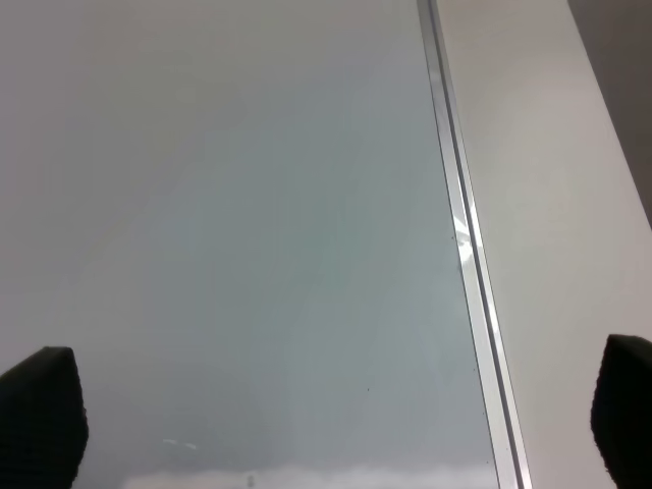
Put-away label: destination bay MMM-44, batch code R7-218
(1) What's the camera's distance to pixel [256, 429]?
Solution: 0.340 meters
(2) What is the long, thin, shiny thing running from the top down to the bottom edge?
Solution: A metallic edge strip or trim
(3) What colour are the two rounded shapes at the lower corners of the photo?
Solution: The rounded shapes at the lower corners are black.
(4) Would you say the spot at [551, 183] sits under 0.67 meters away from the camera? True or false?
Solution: true
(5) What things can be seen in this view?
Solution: A smooth pale panel, a metallic strip, a plain light surface, dark gripper fingertips
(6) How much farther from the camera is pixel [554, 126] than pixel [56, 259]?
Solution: 0.095 meters
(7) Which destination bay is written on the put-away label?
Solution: The destination bay on the label is MMM-44.
